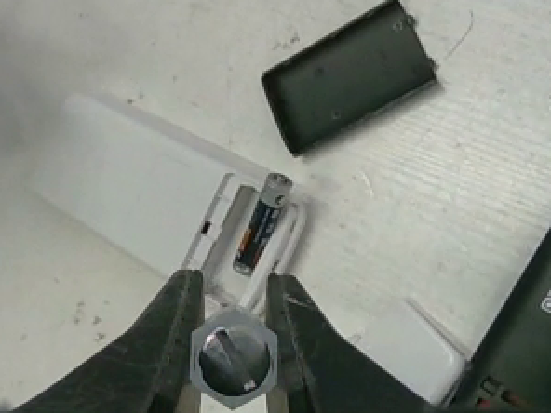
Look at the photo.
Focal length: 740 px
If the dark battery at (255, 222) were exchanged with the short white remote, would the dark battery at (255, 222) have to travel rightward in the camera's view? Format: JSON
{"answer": "no"}
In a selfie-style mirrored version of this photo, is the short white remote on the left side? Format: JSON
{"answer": "no"}
